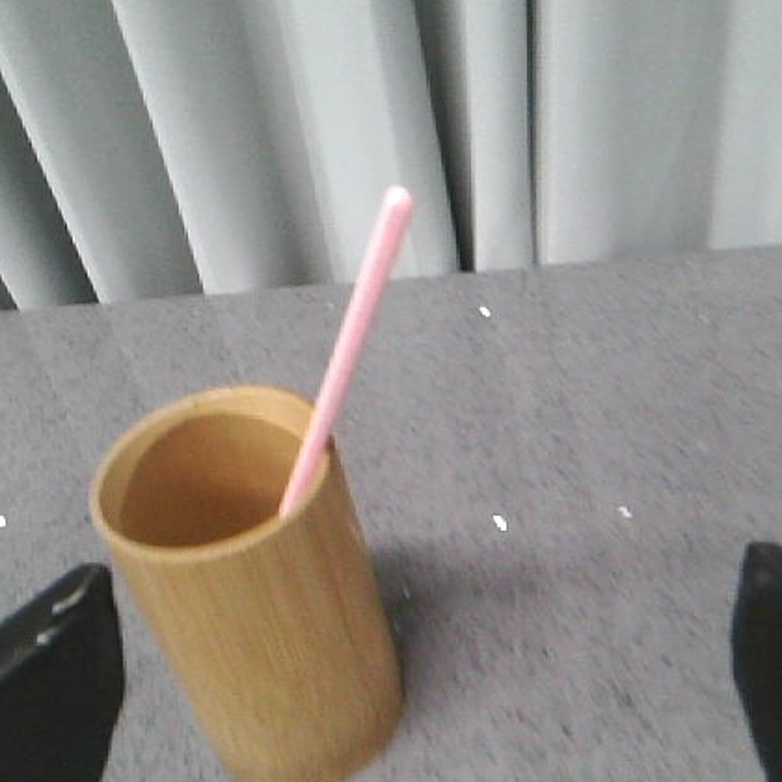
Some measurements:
- The bamboo cup width in inches? Use a full sentence.
- The real width of the bamboo cup is roughly 2.8 inches.
- Tell me how long the bamboo cup is, end to end. (in inches) Use a full sentence.
- The estimate for the length of the bamboo cup is 5.9 inches.
- How far is the bamboo cup from where the picture was taken in inches? Use a full sentence.
- From the lens, the bamboo cup is about 10.8 inches away.
- In three-dimensional space, how far apart are the bamboo cup seen at (254, 589) and the pale pink chopstick seen at (345, 358) in inches? Use a full sentence.
- Taking depth into account, the bamboo cup and the pale pink chopstick are 2.9 inches apart.
- If I'm looking through this camera, how far away is the pale pink chopstick in inches? Use a full sentence.
- The distance from the camera to the pale pink chopstick is 10.7 inches.
